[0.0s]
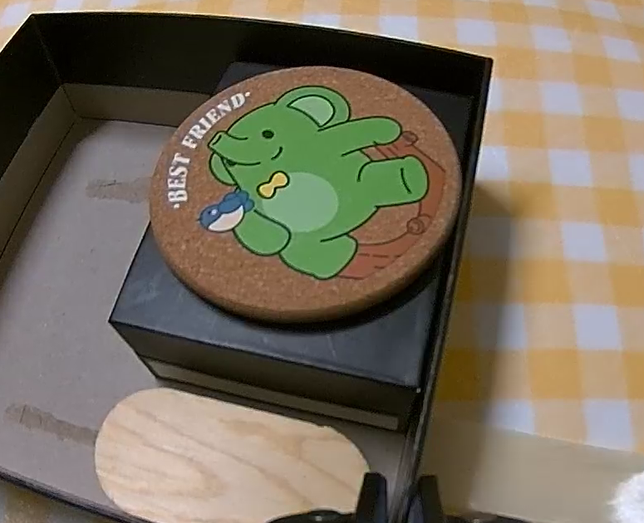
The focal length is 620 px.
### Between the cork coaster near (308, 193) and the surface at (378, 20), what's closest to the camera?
cork coaster near (308, 193)

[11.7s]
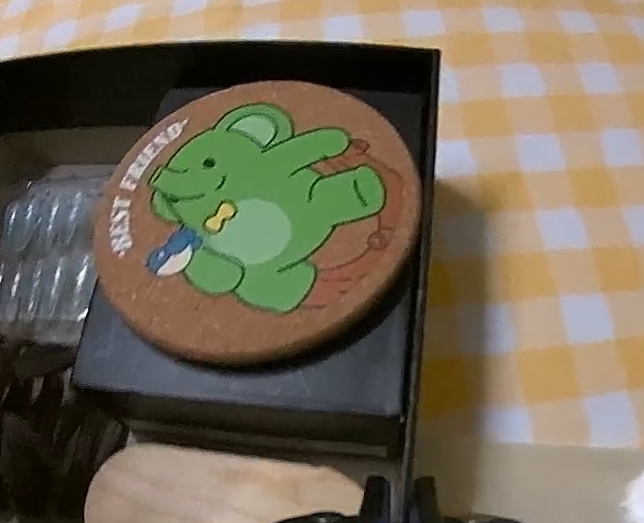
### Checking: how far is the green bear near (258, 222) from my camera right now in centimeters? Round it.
17

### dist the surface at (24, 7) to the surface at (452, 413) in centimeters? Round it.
33

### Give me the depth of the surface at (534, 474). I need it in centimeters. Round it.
18

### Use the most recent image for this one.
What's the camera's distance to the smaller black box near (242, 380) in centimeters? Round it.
16

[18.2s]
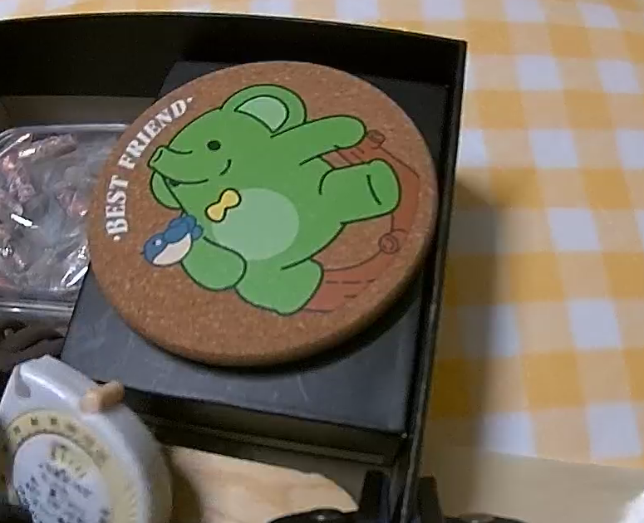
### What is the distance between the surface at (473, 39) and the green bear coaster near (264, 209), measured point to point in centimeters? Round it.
15

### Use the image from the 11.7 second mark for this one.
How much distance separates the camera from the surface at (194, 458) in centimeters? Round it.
18

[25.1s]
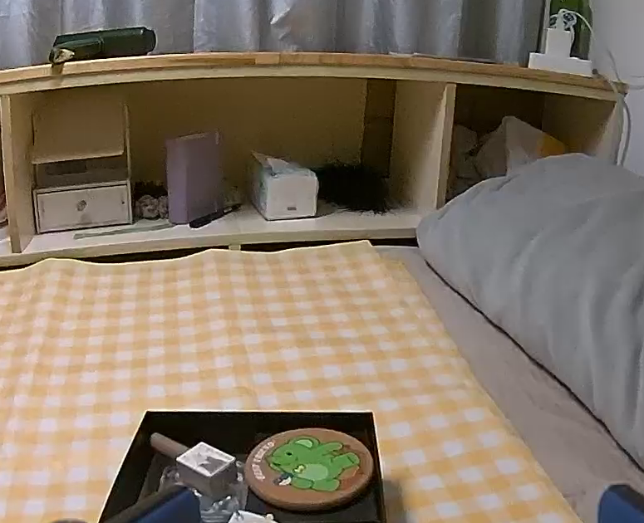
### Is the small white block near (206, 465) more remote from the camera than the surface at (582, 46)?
No

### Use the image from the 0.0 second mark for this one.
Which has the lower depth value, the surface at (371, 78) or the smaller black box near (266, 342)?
smaller black box near (266, 342)

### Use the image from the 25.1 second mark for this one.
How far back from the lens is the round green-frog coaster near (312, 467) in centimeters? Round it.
44

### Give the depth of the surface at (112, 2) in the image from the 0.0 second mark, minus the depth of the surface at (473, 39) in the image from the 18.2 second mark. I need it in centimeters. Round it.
6

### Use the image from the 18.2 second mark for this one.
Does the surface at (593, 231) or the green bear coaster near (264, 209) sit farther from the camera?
surface at (593, 231)

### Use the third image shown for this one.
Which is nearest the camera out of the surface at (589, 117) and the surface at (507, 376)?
surface at (507, 376)

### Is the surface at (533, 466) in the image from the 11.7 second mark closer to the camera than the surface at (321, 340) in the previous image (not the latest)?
No

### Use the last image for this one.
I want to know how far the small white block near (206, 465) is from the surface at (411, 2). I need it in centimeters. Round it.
103

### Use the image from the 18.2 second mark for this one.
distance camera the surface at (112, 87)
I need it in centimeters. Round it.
23

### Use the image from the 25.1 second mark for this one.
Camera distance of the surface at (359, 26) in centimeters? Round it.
121

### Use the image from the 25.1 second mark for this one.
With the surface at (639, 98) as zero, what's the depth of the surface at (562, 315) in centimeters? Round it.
-32

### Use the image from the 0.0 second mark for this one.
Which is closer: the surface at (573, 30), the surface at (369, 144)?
surface at (369, 144)

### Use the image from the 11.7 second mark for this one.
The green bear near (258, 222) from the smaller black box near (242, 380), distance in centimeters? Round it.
4

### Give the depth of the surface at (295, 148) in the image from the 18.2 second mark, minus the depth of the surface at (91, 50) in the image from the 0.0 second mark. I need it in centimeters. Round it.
-8

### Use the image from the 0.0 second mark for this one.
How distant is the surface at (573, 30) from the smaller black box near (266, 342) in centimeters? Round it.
24

